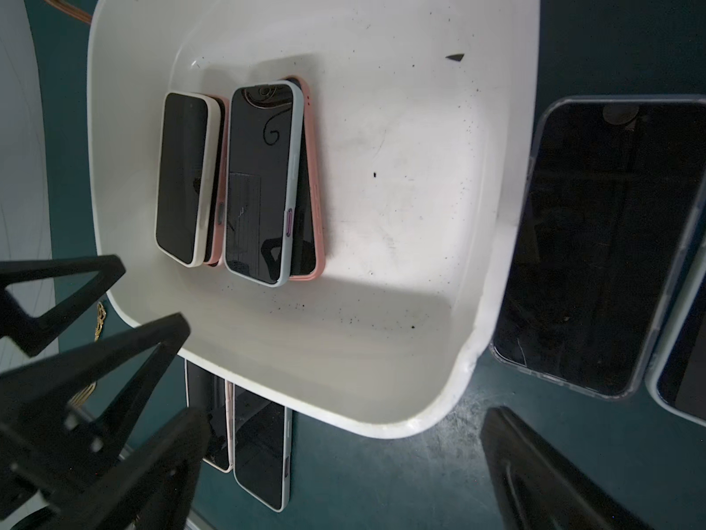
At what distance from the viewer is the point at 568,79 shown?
0.175 m

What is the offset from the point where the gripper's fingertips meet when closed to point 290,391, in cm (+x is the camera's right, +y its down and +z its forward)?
(-3.5, 2.6, 9.2)

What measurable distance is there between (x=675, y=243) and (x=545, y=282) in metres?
0.058

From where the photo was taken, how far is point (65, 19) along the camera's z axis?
422 mm

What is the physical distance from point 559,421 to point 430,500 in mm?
113

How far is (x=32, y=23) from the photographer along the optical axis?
465 mm

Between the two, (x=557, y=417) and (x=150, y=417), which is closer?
(x=557, y=417)

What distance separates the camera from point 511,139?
0.122 m

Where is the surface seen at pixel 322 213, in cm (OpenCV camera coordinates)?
(-2.7, -4.1, 25.2)

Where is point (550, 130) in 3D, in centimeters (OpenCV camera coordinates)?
(11.3, -7.2, 17.7)

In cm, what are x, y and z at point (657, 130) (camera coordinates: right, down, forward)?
(15.4, -6.4, 15.8)

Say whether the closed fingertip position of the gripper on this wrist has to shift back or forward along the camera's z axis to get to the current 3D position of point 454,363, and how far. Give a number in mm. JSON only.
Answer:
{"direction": "forward", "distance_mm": 49}

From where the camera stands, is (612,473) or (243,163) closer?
(612,473)

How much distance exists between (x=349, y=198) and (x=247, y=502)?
342 mm

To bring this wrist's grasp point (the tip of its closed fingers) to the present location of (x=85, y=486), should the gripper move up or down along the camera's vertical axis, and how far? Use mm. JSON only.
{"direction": "down", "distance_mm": 40}

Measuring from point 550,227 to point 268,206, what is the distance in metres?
0.193

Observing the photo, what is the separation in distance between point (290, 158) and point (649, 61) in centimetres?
21.0

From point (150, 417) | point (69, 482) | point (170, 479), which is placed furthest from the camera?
point (150, 417)

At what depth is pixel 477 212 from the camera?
19.7cm

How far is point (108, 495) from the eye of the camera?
0.061 meters

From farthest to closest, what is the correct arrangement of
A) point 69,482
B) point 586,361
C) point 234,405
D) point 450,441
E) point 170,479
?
point 234,405 → point 450,441 → point 586,361 → point 69,482 → point 170,479

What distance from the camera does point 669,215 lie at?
0.161m

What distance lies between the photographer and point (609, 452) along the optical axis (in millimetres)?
188

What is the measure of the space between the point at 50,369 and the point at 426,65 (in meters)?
0.257

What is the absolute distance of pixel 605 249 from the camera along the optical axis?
173 millimetres

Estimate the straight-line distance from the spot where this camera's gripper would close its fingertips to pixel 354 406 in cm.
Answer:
8.6

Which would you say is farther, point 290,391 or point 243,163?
point 243,163
